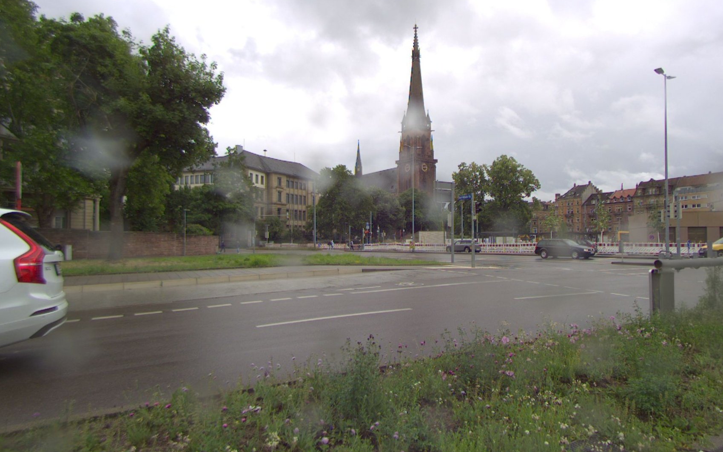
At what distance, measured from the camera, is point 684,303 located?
5770 mm

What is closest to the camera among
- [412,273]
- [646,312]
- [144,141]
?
[646,312]

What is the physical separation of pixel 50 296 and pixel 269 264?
13042 mm

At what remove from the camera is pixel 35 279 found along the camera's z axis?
425 centimetres

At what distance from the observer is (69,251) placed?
4515 millimetres

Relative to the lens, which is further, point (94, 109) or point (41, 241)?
point (94, 109)

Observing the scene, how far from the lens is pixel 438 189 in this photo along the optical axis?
2752 cm

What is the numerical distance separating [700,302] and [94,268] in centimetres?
758

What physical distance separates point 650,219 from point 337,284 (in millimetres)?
43356

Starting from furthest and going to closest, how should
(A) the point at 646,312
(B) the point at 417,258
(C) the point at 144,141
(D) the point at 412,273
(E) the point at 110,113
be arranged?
(B) the point at 417,258
(C) the point at 144,141
(E) the point at 110,113
(D) the point at 412,273
(A) the point at 646,312

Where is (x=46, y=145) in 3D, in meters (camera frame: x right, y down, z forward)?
(-20.31, -5.00, 27.84)

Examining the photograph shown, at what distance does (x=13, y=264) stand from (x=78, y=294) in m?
0.61

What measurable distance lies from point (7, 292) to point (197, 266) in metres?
12.6

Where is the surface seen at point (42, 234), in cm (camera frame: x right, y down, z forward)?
(-310, 8, 421)

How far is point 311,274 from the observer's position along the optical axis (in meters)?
15.4

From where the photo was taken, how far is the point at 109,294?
4.60m

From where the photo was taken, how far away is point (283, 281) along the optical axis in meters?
15.0

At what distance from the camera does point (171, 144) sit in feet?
64.2

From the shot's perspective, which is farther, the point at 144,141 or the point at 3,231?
the point at 144,141

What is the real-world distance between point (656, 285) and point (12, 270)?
7631 mm

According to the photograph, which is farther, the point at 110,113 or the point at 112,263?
the point at 110,113

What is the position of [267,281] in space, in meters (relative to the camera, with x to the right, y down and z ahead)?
(-3.27, 1.85, 14.80)

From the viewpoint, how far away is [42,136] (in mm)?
27405
